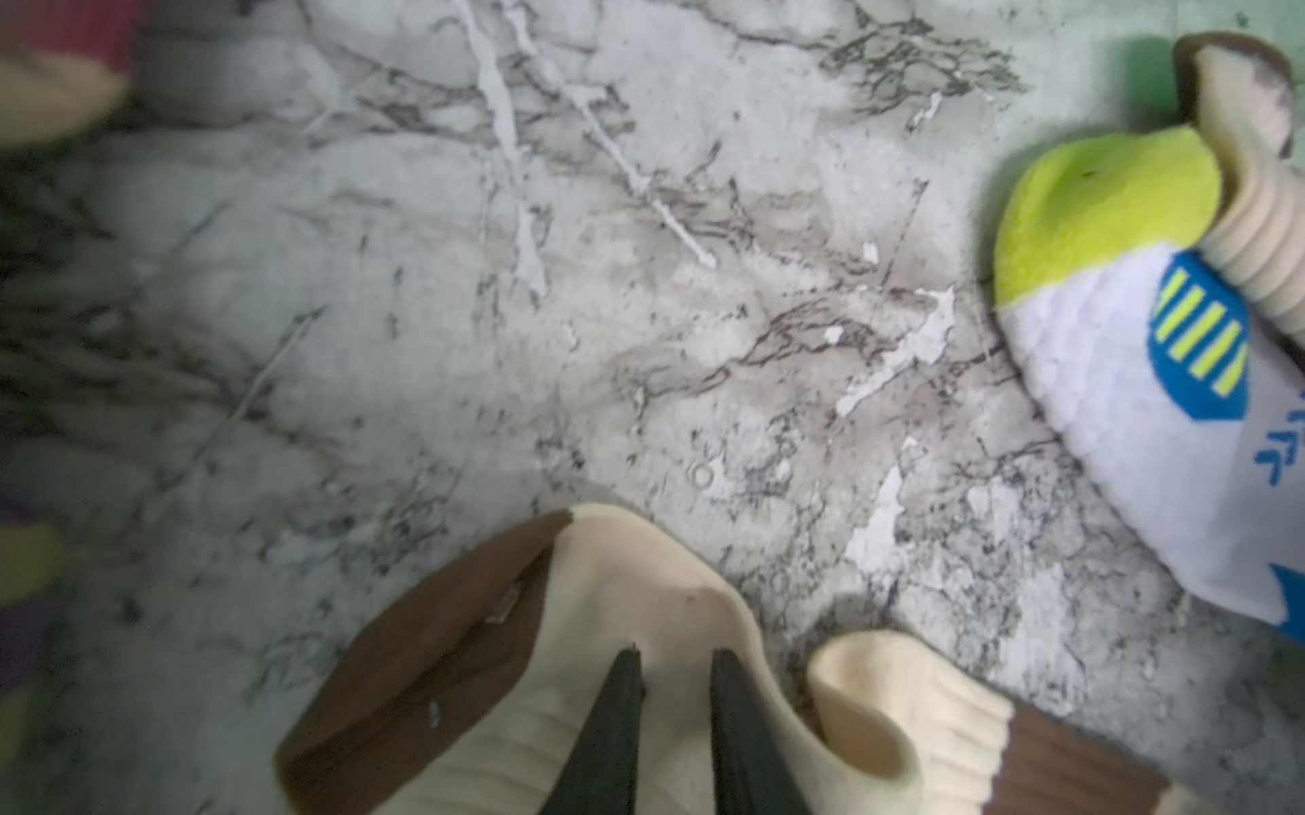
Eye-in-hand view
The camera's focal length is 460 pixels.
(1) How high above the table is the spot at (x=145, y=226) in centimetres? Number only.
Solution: 0.0
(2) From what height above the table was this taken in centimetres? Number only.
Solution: 9.4
